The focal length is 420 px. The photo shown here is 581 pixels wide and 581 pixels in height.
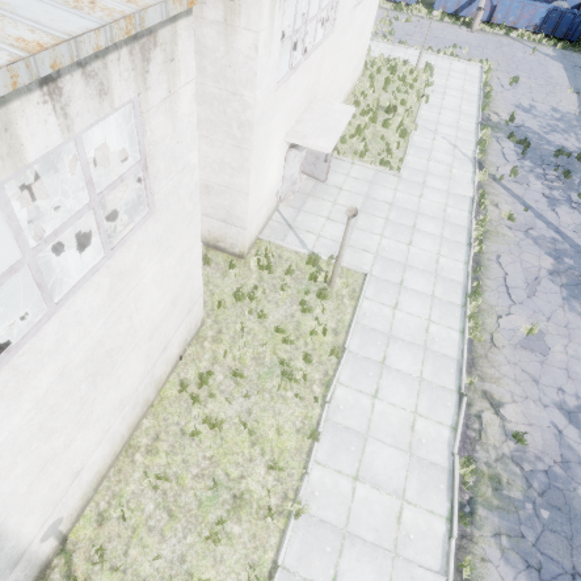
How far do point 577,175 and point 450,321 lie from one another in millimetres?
12301

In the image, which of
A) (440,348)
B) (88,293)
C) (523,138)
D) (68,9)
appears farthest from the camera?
(523,138)

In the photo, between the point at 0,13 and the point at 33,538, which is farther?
the point at 33,538

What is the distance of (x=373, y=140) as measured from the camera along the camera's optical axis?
18779 millimetres

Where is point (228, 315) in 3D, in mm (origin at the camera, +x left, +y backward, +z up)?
(1716, -11705, -620)

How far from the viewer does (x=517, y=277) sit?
14124 millimetres

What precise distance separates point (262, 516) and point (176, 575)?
70.6 inches

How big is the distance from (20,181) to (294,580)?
10.2 meters

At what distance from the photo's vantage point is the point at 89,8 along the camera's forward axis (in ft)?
12.6

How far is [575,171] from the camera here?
19.2 metres

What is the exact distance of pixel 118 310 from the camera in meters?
6.80

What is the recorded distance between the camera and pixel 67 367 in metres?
6.04

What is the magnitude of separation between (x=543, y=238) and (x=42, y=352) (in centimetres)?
1647

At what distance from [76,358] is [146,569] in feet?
14.5

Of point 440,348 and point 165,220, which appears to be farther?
point 440,348

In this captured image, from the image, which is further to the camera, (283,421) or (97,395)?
(283,421)

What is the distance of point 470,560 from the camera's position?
8.82 metres

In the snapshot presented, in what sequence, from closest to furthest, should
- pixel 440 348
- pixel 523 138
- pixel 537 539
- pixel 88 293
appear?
pixel 88 293, pixel 537 539, pixel 440 348, pixel 523 138

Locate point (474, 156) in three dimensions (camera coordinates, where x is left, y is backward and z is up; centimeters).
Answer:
(-845, -1894, 625)

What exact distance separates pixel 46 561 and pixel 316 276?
8679mm

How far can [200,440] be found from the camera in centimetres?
955

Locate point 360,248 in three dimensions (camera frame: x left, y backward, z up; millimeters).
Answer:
(-2324, -14075, 1487)

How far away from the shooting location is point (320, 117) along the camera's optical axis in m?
13.4
